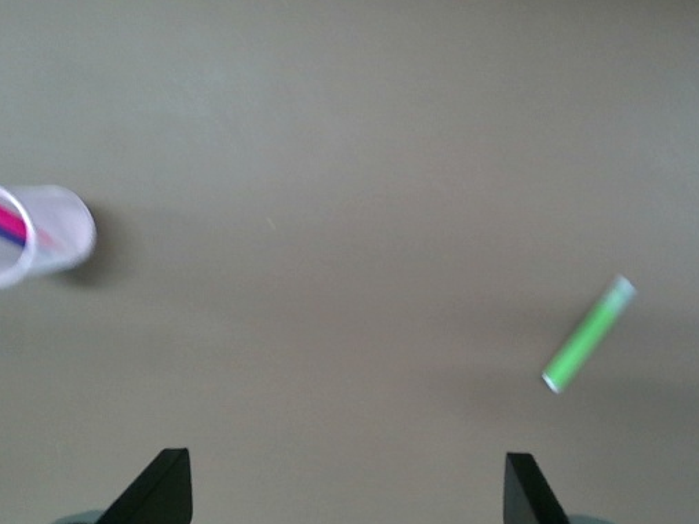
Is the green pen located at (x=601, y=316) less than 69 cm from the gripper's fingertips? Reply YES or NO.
YES

